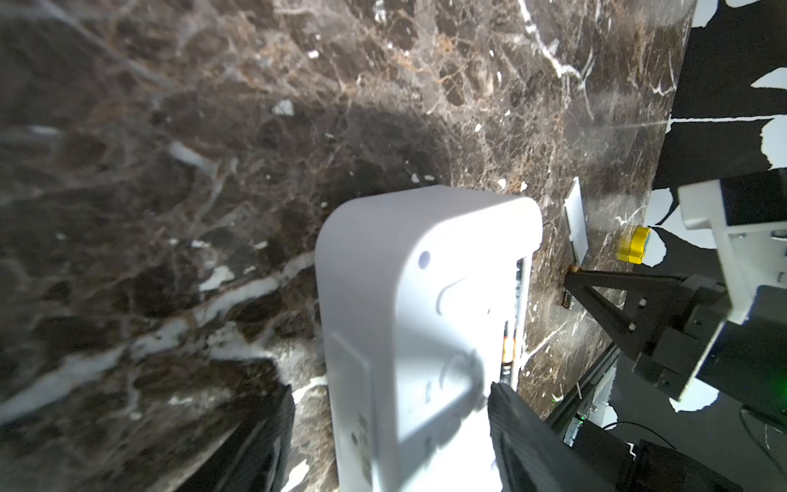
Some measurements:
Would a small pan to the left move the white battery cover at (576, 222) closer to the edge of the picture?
Yes.
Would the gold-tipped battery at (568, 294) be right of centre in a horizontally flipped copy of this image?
No.
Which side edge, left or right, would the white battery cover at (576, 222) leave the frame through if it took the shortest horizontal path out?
Right.
